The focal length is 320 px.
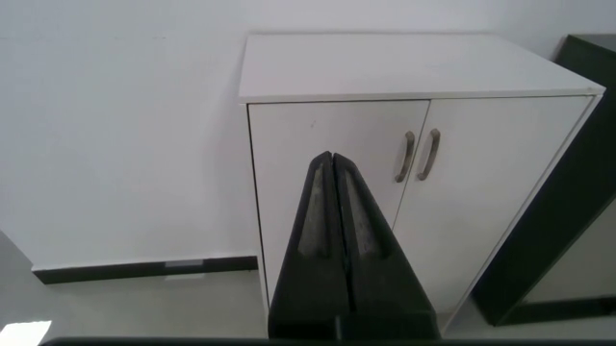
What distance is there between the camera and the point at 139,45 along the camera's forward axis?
658mm

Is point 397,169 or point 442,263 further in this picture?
point 442,263

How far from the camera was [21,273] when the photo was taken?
1.174 metres

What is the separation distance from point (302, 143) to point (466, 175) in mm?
332

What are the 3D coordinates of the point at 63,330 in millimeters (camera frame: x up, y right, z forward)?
(-501, -793, 987)

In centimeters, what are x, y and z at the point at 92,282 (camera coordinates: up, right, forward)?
(-40.4, -81.7, 116.2)

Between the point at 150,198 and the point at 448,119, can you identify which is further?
the point at 150,198

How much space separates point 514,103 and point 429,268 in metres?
0.468

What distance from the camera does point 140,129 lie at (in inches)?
30.94

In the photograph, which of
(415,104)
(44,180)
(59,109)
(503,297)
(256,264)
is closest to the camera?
(415,104)

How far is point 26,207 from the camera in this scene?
0.902 meters

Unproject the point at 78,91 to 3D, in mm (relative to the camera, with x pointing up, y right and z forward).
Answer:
(194, -527, 703)

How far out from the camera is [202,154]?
0.861m

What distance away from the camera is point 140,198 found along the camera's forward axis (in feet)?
3.075

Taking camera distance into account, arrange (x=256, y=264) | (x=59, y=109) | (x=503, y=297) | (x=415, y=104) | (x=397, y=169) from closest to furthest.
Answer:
(x=415, y=104) → (x=397, y=169) → (x=59, y=109) → (x=503, y=297) → (x=256, y=264)

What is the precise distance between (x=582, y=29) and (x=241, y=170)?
0.967 m

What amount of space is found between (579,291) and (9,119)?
5.746 feet

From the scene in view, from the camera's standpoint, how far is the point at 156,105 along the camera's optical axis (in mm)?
750

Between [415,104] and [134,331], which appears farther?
[134,331]

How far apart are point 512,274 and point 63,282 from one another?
5.173 ft

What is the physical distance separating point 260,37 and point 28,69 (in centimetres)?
50.8

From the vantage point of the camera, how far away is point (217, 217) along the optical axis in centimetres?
104.1

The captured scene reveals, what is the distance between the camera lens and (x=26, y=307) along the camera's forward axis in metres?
1.076
